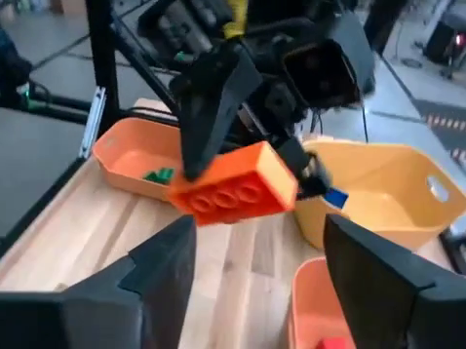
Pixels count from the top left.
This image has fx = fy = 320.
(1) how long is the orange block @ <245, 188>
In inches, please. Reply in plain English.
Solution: The longest measurement of the orange block @ <245, 188> is around 2.6 in.
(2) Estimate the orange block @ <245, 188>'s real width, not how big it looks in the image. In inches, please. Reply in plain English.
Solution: From the image, the width of the orange block @ <245, 188> is estimated at 1.4 in.
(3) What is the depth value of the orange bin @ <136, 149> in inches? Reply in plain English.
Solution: Seen from the camera, the orange bin @ <136, 149> lies at a depth of 26.6 in.
